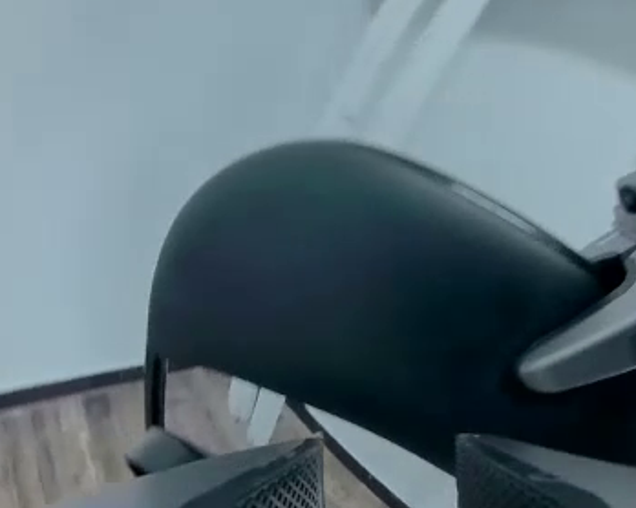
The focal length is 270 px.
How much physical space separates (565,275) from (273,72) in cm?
106.9

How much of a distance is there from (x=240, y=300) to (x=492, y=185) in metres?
0.690

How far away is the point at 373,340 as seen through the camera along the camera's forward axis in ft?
0.464

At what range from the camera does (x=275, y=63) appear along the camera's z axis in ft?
2.967

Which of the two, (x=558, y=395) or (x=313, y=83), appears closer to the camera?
(x=558, y=395)

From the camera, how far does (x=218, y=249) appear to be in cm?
17.7

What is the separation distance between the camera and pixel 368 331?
14.3 centimetres

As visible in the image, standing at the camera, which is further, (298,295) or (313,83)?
(313,83)

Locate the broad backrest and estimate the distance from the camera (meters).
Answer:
(359, 298), 0.144 meters

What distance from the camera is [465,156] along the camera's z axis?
2.185ft

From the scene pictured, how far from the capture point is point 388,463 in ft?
2.534

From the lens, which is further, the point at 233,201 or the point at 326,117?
the point at 326,117

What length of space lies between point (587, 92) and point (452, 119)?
374mm

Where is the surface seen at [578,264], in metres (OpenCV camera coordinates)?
(0.138, -0.001, 0.107)

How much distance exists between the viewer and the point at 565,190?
493 millimetres

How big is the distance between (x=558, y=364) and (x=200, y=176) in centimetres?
105.3

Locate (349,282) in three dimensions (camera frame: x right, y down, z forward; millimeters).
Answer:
(17, 15, 146)

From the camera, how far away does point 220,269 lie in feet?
0.579
